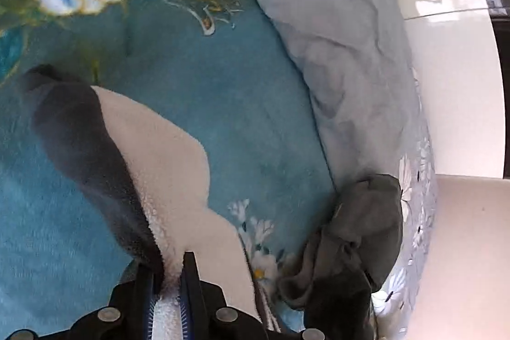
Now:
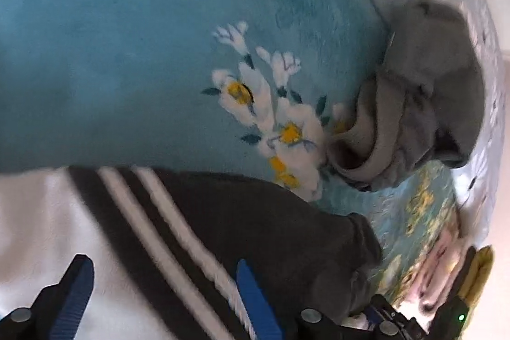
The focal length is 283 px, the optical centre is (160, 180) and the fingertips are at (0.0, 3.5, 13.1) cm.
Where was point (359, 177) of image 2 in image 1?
[298, 303]
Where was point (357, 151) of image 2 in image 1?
[299, 286]
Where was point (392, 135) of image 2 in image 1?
[325, 274]
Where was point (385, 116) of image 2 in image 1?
[321, 262]
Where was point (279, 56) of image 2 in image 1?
[262, 223]
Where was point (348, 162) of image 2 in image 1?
[293, 294]
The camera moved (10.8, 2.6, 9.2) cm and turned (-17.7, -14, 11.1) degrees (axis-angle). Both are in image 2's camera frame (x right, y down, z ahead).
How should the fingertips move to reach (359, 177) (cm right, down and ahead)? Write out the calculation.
Same point in image 1: (298, 303)
Lens distortion: large, but it has little effect on this depth
Corrected for the turn = (298, 303) rotated by (17.7, 14, -11.1) degrees = (398, 183)
Disparity in x = 398 − 359 = 39 px
Pixels from centre = 398 − 160 = 238 px
Depth = (focal length × move right − pixels from centre × move ahead) / disparity = (283 × 10.8 − 238 × 9.2) / 39 = (3056.4 − 2189.6) / 39 = 866.8 / 39 = 22.2 cm
Right of the camera ≈ 19.0 cm
Down from the camera ≈ -0.3 cm
From the fingertips = (right, down, depth) − fingertips = (19.0, -0.3, 22.2) − (0.0, 3.5, 13.1) = (19.0, -3.8, 9.1) cm
Between the fingers? no
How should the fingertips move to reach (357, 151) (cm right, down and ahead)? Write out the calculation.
Same point in image 1: (299, 286)
Lens distortion: too large to triangulate
Estimated depth ≈ 21.9 cm
Right of the camera ≈ 18.5 cm
Down from the camera ≈ -2.8 cm
From the fingertips = (right, down, depth) − fingertips = (18.5, -2.8, 21.9) − (0.0, 3.5, 13.1) = (18.5, -6.3, 8.8) cm
Between the fingers? no
